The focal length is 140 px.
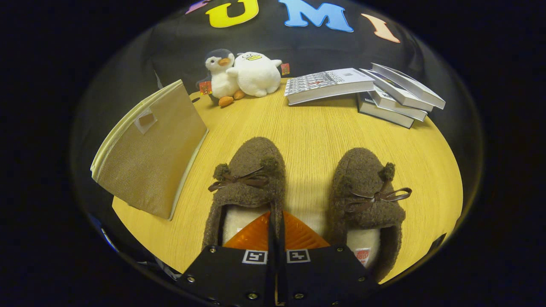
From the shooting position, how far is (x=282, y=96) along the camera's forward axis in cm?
39.0

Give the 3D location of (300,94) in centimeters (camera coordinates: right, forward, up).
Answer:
(5.9, 31.1, 18.5)

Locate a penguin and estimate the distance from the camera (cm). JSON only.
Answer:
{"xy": [222, 76], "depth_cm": 33.9}

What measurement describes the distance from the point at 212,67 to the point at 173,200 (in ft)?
1.38

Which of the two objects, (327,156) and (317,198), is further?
(327,156)

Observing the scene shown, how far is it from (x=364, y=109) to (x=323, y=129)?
14.4cm

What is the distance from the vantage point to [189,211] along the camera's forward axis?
0.20 metres

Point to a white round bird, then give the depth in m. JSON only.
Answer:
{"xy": [256, 73], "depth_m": 0.335}

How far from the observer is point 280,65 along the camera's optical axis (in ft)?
1.25

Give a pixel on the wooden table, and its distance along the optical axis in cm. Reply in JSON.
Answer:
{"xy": [306, 128], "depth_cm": 28.2}

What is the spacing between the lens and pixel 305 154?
241mm

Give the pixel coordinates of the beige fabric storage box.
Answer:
(149, 153)

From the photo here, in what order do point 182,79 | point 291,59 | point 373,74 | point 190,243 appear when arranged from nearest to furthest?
point 190,243
point 373,74
point 291,59
point 182,79

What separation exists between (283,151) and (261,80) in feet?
0.91

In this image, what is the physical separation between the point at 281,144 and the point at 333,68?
0.62 meters

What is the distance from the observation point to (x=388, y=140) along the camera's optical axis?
221mm

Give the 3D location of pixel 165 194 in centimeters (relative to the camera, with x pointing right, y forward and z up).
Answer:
(-19.5, 18.2, -7.1)

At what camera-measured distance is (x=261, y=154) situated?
177mm

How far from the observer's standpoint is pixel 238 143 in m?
0.29

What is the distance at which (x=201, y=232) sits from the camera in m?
0.17

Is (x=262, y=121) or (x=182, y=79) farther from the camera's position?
(x=182, y=79)
